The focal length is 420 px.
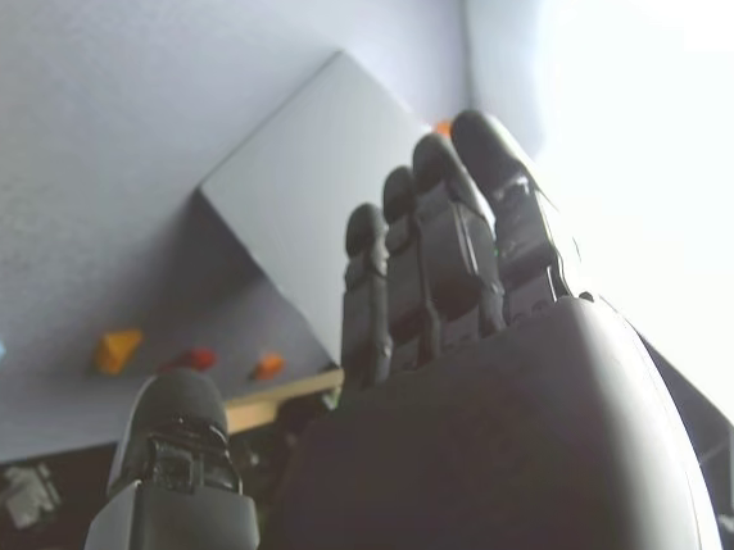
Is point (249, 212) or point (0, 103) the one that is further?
point (249, 212)

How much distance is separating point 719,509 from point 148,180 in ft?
2.12

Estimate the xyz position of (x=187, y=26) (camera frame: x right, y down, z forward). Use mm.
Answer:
(-92, -128, 226)

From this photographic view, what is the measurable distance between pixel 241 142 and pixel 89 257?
0.13 metres

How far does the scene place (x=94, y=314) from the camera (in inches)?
13.32

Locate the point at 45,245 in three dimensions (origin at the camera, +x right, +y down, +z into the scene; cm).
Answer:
(-19.6, -1.8, 26.5)

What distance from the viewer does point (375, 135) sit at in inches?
11.02

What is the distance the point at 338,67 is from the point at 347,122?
43 mm

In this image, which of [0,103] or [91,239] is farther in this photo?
[91,239]

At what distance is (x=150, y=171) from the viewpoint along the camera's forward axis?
0.27m

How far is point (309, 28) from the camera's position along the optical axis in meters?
0.27

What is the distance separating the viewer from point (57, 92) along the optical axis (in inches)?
8.24

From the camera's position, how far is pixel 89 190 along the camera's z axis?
0.843 ft

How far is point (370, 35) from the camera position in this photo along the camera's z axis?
31.0 cm

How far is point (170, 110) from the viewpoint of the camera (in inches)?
9.97

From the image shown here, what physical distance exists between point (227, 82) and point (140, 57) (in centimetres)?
5.2

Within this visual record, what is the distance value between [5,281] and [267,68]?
20.9 centimetres

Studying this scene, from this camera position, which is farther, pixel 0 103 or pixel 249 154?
pixel 249 154

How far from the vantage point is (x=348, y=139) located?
28.4 centimetres

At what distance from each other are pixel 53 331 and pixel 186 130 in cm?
18.9

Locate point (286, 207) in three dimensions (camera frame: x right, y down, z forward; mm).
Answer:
(-53, -45, 284)
